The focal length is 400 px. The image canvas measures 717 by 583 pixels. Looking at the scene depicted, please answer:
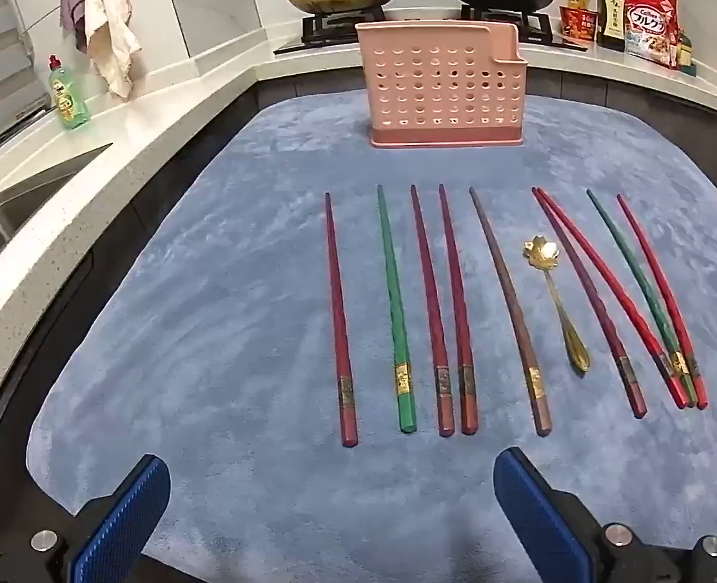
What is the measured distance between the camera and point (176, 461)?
18.9 cm

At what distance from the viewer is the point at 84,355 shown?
25.6cm

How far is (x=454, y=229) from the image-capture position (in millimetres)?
311

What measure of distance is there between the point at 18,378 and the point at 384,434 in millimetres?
298

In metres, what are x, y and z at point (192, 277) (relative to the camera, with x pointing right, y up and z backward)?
(-0.135, 0.014, -0.304)

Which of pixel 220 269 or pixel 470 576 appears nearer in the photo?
pixel 470 576

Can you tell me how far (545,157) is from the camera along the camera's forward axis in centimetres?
40.2

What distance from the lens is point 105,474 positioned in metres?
0.184

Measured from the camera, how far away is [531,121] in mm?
492

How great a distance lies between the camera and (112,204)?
369 millimetres

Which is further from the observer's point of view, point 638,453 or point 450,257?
point 450,257

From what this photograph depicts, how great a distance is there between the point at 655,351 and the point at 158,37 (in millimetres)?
1022

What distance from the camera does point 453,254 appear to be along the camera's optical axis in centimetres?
28.6

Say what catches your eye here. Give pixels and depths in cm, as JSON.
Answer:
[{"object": "gold spoon", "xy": [562, 305], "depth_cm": 24.5}, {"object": "blue cloth", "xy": [231, 305], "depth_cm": 27.4}, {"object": "green soap bottle", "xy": [66, 92], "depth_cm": 71.4}, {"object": "pink perforated utensil holder", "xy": [443, 87], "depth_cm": 38.5}]

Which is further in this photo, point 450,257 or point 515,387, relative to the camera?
point 450,257

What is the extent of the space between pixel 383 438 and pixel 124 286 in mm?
266

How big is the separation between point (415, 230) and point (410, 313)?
89 millimetres

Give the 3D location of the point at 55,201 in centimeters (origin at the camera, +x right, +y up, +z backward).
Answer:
(-35.3, 12.0, -36.2)
